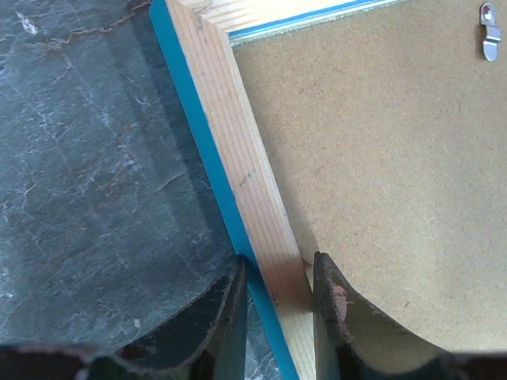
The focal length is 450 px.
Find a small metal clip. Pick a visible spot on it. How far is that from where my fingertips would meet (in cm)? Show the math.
Where the fingertips would meet: at (280, 264), depth ≈ 14.9 cm
Small metal clip: at (485, 12), depth ≈ 17.9 cm
Ahead = object depth − fingertip depth = 17.9 − 14.9 = 3.0 cm
Right of the fingertips ≈ 8.3 cm
Down from the fingertips ≈ -9.8 cm
Distance = √(ahead² + right² + down²) = √(3.0² + 8.3² + (-9.8)²) = 13.2 cm
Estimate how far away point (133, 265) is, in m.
0.138
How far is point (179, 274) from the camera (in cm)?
14.4
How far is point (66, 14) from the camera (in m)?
0.125
